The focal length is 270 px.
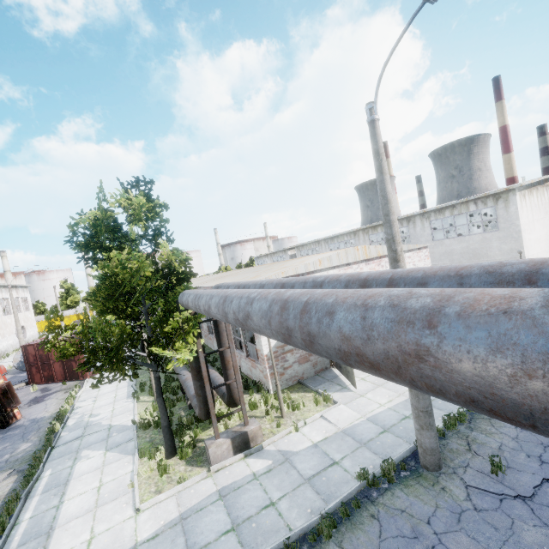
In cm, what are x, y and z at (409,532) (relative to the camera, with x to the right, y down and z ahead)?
(263, 501, 534)

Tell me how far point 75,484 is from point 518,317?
12.3 meters

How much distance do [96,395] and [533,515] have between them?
62.2 ft

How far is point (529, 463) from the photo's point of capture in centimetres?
637

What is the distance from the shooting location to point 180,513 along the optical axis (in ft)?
22.5

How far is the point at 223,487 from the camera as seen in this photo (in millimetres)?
7418

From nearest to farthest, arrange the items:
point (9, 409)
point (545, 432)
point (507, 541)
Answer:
point (545, 432) → point (507, 541) → point (9, 409)

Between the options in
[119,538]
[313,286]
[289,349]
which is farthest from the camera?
[289,349]

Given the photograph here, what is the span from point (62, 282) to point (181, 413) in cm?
7794

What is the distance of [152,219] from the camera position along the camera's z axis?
365 inches

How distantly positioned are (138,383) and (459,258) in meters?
28.1

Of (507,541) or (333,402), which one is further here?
(333,402)

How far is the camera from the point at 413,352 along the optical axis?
1.33m

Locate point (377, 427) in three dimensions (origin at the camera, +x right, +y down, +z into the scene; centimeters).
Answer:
(326, 483, 866)

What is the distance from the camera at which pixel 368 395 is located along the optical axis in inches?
417

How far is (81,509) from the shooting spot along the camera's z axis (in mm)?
7609

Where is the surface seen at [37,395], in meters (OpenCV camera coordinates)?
(-15.65, 8.01, 18.11)

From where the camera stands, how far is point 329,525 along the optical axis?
5.67 m

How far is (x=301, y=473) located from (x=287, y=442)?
1453 millimetres

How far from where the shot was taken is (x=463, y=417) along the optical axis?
837 centimetres

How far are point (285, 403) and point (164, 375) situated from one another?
33.1 ft

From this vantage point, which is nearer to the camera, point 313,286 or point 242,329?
point 313,286

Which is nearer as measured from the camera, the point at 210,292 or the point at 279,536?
the point at 210,292
